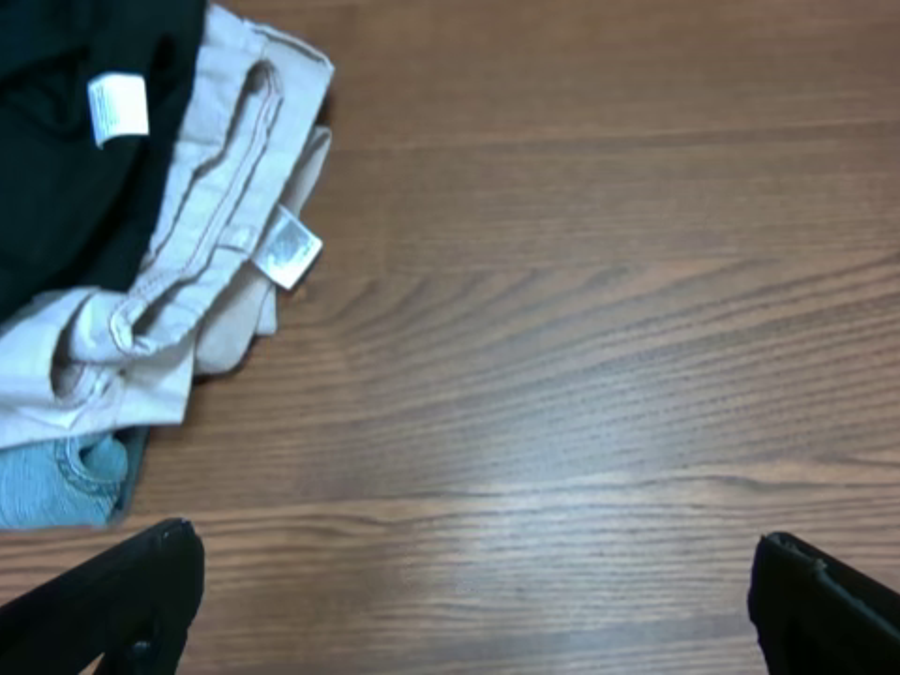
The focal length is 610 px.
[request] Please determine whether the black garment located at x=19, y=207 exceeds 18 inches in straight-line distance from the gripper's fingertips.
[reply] no
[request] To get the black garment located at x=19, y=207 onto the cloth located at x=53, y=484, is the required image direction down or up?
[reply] down
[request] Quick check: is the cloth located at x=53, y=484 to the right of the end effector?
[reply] no
